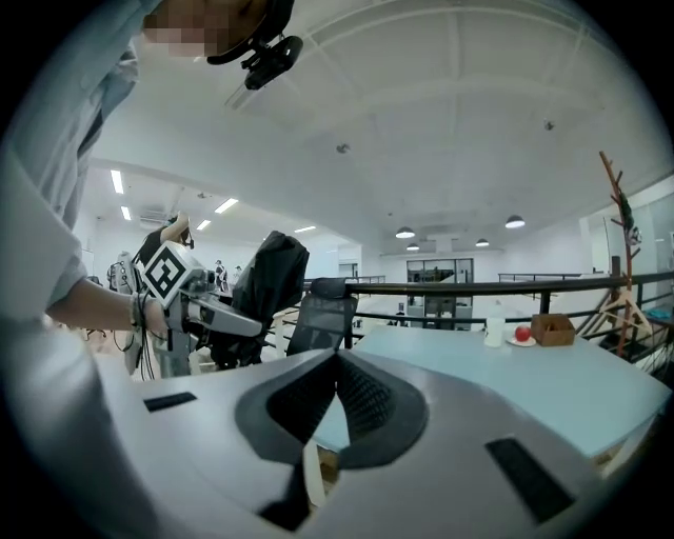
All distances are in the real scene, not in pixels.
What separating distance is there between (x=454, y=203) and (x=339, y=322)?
5.38m

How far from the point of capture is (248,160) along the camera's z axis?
6.047ft

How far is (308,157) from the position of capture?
2690mm

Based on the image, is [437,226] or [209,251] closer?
[209,251]

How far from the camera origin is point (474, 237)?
545.1 centimetres

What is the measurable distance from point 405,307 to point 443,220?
465.8 cm

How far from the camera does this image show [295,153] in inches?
96.34

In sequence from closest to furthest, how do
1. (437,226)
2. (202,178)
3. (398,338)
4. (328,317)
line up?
(398,338) → (328,317) → (202,178) → (437,226)

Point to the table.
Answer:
[547, 384]

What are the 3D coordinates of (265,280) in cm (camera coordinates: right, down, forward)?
(-8.7, 1.4, 17.6)

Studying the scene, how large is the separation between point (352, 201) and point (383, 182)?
102.6cm

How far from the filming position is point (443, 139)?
2191 mm

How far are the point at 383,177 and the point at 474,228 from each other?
496.7 centimetres

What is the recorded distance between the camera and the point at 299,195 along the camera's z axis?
2.78 metres

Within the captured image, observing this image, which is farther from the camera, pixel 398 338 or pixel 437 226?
pixel 437 226

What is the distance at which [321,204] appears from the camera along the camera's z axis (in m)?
3.32

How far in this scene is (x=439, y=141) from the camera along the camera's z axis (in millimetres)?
2264

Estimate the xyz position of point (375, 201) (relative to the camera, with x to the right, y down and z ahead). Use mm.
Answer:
(1038, -1980, 4379)
